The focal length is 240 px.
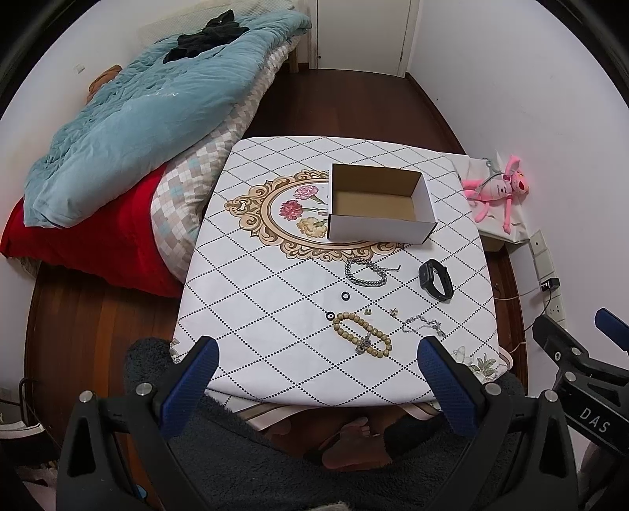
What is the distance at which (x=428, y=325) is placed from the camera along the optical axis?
13.67 inches

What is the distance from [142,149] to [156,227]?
0.175m

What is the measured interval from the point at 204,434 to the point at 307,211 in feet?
1.334

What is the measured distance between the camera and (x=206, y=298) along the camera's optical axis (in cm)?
36.3

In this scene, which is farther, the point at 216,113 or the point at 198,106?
the point at 216,113

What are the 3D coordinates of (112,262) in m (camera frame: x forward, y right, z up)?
(0.503, -0.583, 0.013)

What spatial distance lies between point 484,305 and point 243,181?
0.535 m

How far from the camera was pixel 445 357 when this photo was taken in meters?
0.084

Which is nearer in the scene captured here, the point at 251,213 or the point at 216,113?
the point at 251,213

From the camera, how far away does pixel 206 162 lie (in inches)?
19.46

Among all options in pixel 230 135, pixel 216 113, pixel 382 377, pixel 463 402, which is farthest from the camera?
pixel 230 135

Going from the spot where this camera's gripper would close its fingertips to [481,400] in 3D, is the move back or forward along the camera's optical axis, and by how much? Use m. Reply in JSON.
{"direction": "back", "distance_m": 0.073}

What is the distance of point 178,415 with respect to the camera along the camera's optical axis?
0.064m

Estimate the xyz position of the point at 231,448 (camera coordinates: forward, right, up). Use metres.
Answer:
(0.241, -0.115, -0.243)

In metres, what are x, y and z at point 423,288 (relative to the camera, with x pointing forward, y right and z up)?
(0.374, 0.177, -0.036)

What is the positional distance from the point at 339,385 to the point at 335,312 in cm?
10.9

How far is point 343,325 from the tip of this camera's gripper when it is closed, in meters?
0.229

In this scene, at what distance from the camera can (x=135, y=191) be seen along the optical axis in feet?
1.272

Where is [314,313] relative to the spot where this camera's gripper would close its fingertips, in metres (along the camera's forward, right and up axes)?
(0.226, -0.004, -0.035)

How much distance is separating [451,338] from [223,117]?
0.741 m

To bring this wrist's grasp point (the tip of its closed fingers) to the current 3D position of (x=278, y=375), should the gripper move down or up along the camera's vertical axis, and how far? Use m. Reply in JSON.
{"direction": "down", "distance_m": 0.120}

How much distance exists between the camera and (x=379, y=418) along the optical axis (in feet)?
2.076

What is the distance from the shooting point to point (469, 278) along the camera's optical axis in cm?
38.1

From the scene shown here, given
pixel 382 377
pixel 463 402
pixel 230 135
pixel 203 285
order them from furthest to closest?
pixel 230 135, pixel 203 285, pixel 382 377, pixel 463 402

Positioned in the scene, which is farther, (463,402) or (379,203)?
(379,203)

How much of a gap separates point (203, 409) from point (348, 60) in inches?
99.91

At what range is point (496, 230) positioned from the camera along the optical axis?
718mm
